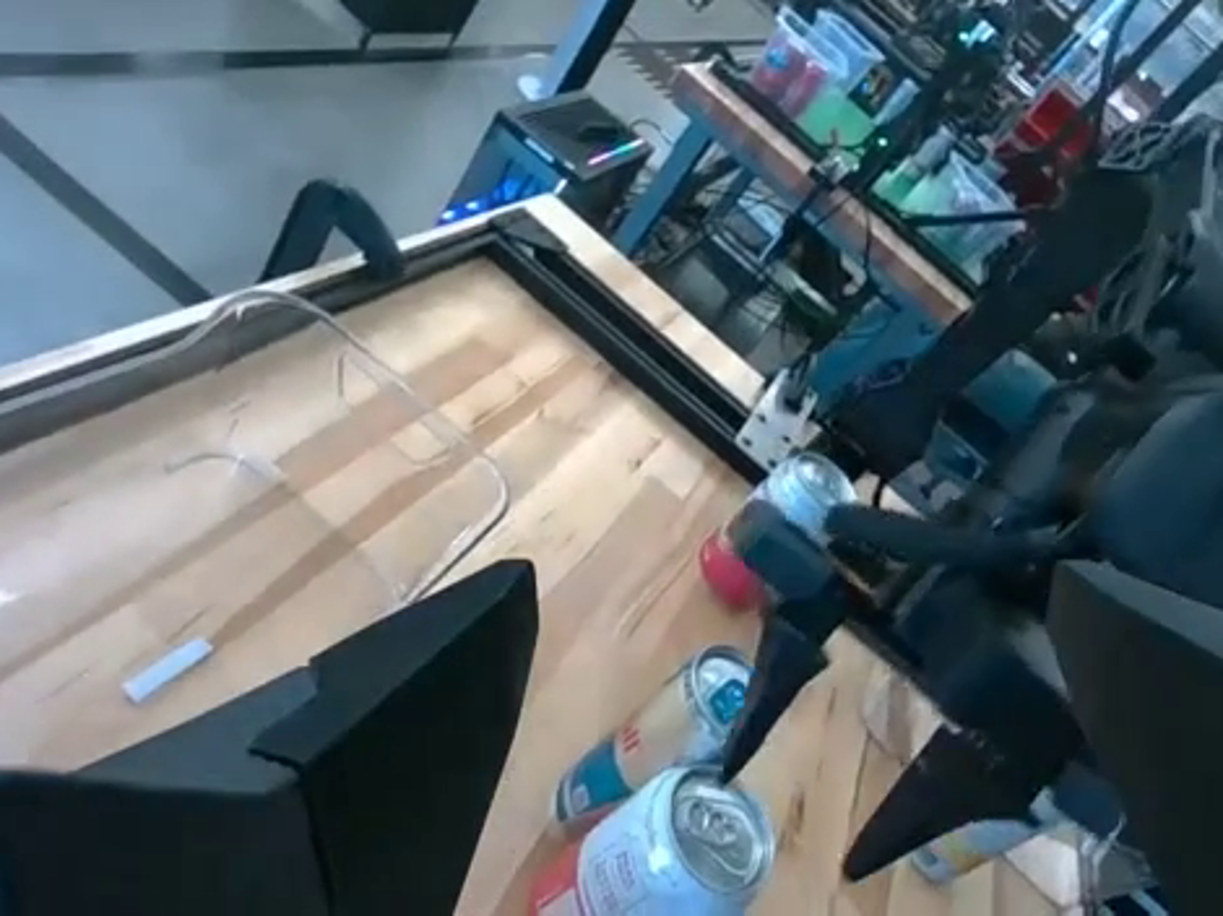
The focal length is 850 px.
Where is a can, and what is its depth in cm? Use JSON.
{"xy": [675, 854], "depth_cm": 34.0}
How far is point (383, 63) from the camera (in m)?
2.767
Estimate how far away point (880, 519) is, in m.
0.324
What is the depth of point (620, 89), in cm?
347.4
